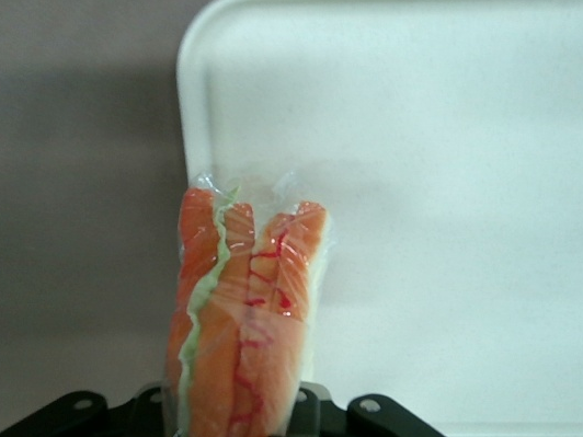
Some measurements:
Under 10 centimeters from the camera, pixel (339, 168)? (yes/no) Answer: No
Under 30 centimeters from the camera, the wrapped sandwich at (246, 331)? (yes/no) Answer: Yes
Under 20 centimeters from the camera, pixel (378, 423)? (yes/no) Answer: Yes
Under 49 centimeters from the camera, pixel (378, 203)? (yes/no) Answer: Yes
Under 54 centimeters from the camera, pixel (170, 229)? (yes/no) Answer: Yes
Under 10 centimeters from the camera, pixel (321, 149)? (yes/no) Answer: No
